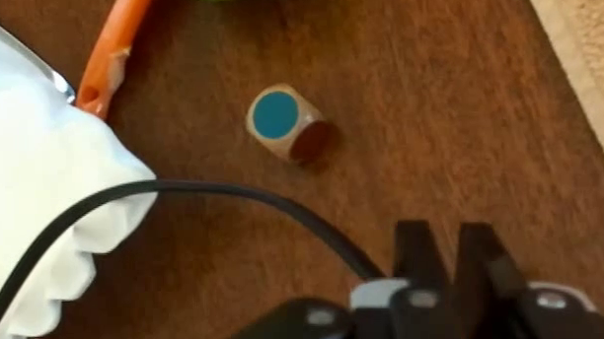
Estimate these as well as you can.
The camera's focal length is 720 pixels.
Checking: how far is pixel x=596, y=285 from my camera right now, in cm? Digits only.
19.9
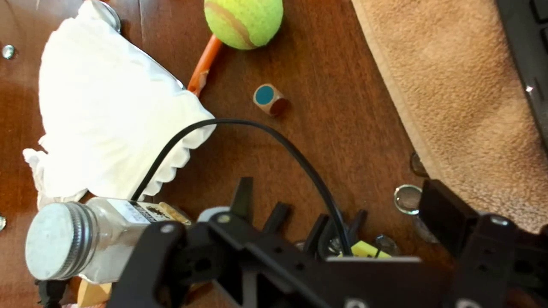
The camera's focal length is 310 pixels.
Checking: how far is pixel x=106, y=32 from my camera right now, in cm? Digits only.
23.3
